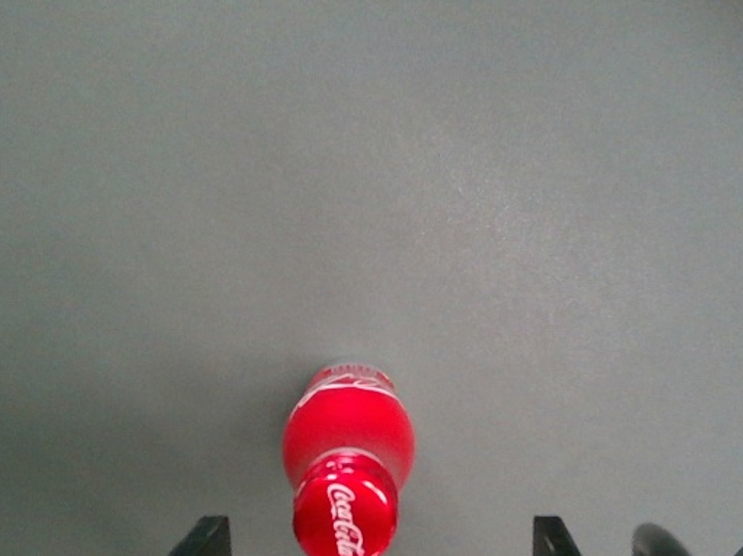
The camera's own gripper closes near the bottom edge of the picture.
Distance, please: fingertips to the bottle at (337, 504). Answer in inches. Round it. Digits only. 1
